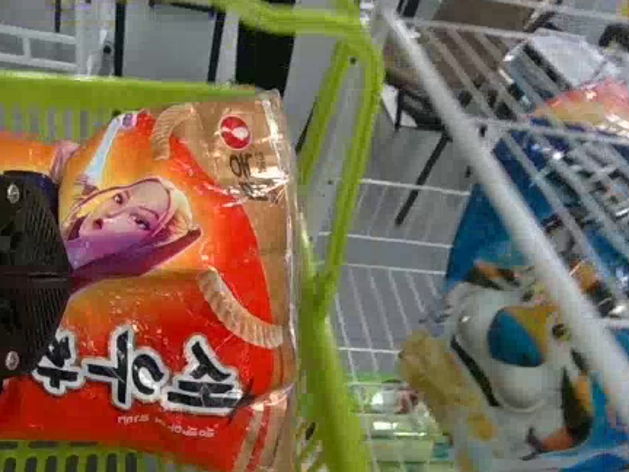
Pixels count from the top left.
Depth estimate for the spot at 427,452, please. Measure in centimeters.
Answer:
Maybe 75.5 cm.
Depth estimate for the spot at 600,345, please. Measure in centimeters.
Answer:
Maybe 22.5 cm.
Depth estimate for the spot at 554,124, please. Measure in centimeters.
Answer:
Maybe 47.1 cm.
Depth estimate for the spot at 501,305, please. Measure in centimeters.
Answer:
Maybe 48.2 cm.
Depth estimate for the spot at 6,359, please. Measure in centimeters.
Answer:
Maybe 13.4 cm.
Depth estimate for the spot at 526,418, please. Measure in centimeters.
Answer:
Maybe 43.8 cm.
